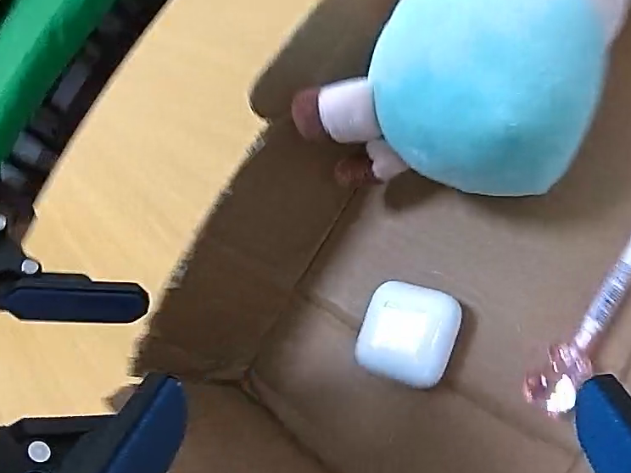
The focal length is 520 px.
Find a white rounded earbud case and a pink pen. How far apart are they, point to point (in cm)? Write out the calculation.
White rounded earbud case: at (408, 332), depth ≈ 23.9 cm
Pink pen: at (628, 264), depth ≈ 22.8 cm
Offset in the image plane ≈ 10.9 cm
Depth offset = 23.9 - 22.8 = 1.1 cm
Straight-line distance = √(offset in the image plane² + depth offset²) = √(10.9² + 1.1²) = 11.0 cm
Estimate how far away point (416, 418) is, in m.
0.24
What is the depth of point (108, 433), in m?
0.08
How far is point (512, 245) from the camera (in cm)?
25.7
